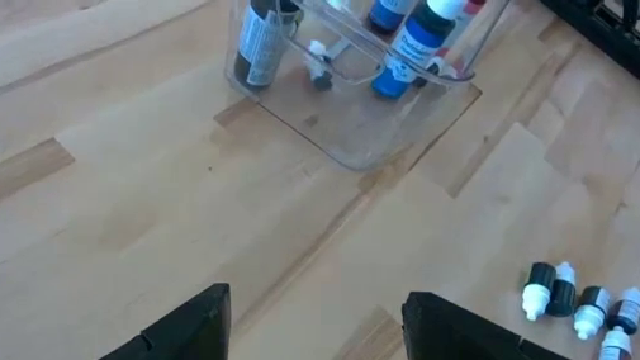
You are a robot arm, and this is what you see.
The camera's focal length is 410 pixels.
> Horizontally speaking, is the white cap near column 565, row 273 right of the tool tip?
yes
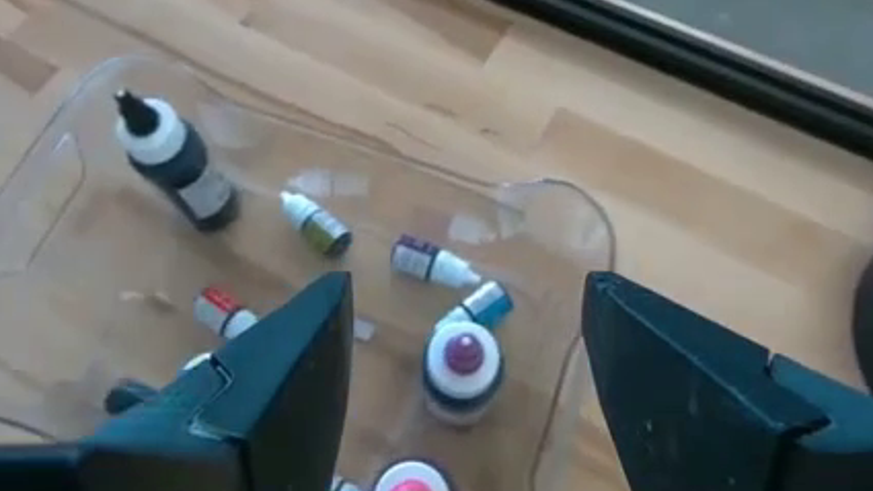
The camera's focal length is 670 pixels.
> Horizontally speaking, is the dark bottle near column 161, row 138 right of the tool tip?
no
